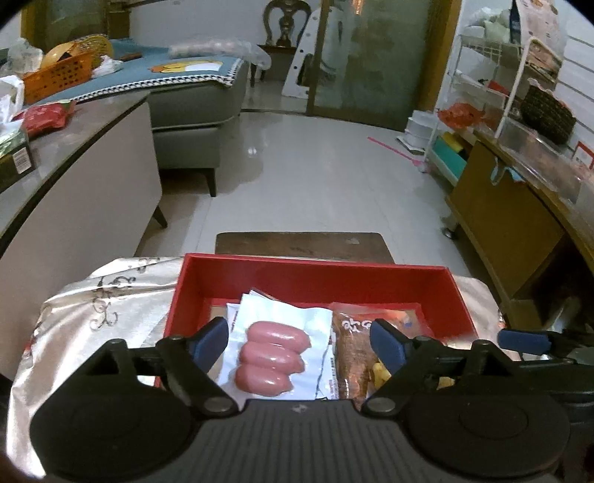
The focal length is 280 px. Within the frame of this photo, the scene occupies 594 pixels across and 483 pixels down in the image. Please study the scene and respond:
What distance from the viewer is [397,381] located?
0.233 ft

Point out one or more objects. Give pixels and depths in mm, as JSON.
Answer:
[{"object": "silvery patterned cloth", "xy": [92, 308], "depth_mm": 253}, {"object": "red box", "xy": [193, 293], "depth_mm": 259}, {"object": "orange-brown snack bag", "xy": [353, 352], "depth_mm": 241}]

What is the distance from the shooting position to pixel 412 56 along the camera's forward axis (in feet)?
4.186

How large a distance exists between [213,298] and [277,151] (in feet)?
3.338

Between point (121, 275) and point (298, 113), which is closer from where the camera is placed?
point (121, 275)

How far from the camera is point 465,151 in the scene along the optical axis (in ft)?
2.946

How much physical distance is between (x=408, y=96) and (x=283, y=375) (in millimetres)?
1867

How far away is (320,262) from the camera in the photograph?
0.267 m

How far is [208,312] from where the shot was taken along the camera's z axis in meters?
0.283

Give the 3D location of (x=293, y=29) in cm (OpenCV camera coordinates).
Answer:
(-5.4, -219.4, 198.0)

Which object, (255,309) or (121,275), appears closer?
(255,309)

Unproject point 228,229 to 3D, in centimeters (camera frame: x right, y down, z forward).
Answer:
(-20.7, -8.5, 78.5)

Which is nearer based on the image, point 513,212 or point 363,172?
point 513,212

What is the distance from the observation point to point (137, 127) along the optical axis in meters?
0.460

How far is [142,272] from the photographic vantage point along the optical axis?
0.290 metres

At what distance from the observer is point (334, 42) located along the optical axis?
1.295 metres

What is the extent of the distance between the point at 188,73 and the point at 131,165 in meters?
0.300

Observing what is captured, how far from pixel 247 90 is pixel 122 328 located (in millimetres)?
2220
